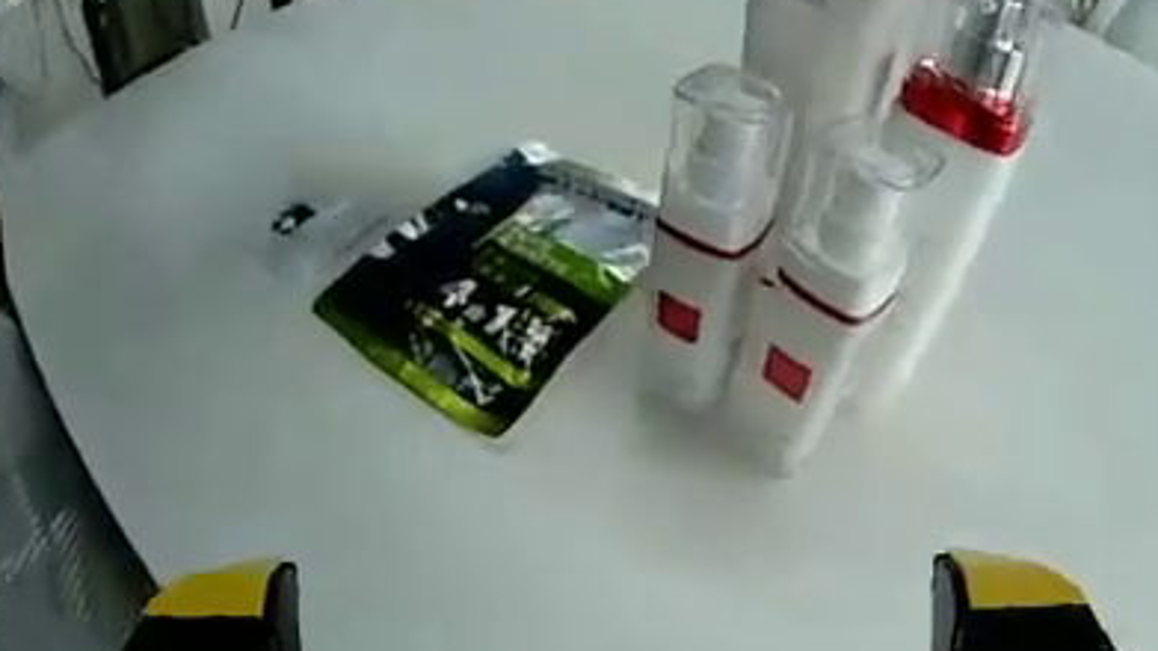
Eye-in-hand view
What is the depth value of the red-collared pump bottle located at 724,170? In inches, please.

Around 6.1 inches.

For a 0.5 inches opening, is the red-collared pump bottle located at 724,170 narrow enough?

No.

